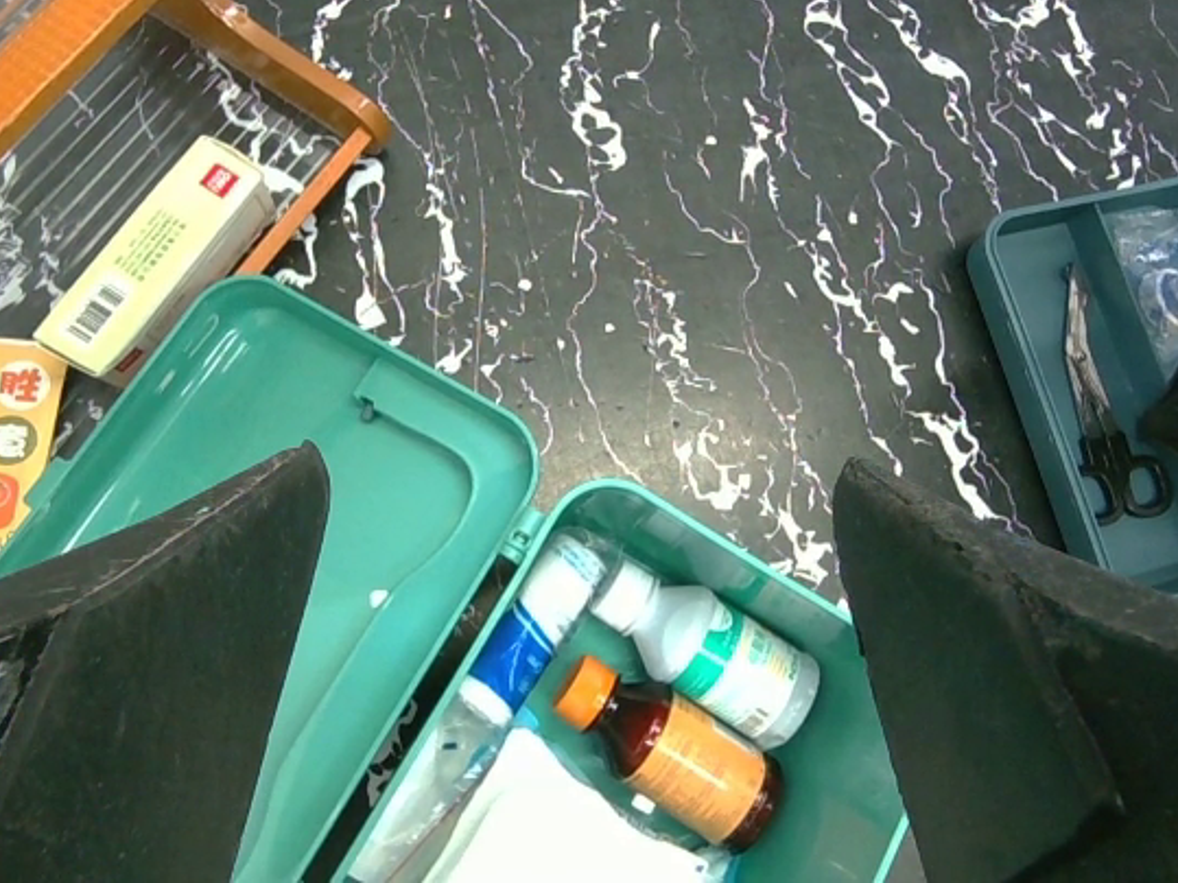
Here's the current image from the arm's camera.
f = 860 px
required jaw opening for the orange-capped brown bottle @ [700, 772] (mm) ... 41
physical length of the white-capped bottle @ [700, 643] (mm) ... 100
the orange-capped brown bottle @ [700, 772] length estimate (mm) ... 99
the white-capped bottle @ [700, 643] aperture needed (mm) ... 41
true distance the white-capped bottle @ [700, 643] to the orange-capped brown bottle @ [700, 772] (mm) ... 51
